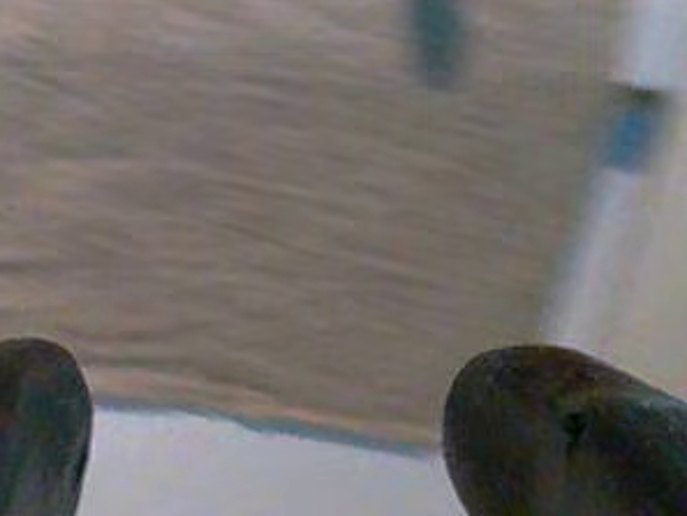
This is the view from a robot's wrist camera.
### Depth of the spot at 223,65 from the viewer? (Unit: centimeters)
34.7 centimeters

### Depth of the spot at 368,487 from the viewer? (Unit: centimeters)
44.0 centimeters

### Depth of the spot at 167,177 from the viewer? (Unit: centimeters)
36.9 centimeters

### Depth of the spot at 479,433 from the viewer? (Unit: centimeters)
9.8 centimeters

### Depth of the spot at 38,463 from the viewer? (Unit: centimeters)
7.6 centimeters

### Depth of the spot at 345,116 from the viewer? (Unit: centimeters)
35.4 centimeters

